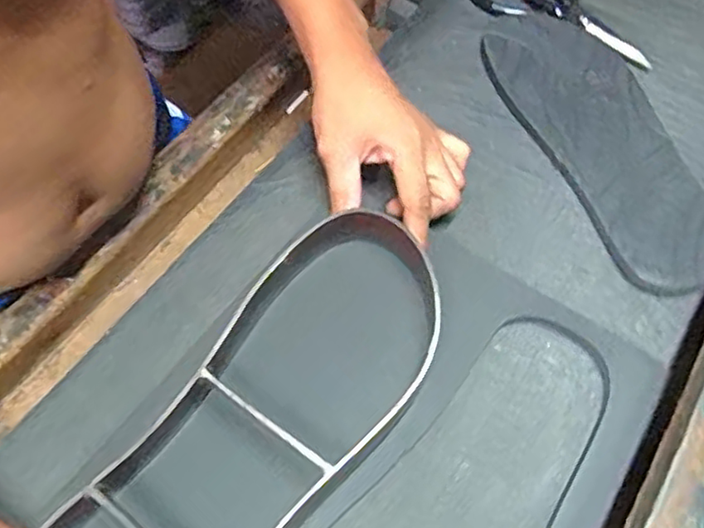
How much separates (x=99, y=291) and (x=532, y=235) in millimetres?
334

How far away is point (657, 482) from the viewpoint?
0.958ft

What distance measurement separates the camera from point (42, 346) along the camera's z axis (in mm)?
484

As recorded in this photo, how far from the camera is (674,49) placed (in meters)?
0.55

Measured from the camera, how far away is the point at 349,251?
0.42 m

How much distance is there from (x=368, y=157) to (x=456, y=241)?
0.294ft

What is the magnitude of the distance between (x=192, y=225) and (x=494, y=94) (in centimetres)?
27.7

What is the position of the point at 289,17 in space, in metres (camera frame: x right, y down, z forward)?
(-0.041, -0.172, 0.448)

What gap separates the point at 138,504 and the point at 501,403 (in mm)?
228

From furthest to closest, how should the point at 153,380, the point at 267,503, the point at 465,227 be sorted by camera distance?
the point at 465,227 → the point at 153,380 → the point at 267,503

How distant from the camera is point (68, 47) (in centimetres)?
32.3

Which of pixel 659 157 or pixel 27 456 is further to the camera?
pixel 659 157

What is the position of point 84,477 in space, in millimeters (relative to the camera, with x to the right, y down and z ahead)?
(-159, 129, 387)

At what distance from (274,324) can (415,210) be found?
11.9 cm

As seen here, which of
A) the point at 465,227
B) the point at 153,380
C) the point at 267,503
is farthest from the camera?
the point at 465,227

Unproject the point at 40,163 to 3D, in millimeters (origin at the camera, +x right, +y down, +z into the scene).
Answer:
(-171, -55, 365)

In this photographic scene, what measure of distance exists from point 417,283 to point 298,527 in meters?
0.17

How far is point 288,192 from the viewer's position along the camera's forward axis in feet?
1.57

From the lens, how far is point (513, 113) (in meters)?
0.51

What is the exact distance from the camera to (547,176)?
48.3 centimetres

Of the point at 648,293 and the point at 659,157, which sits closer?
the point at 648,293

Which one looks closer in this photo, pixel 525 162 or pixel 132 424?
pixel 132 424

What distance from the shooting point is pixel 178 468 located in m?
0.37
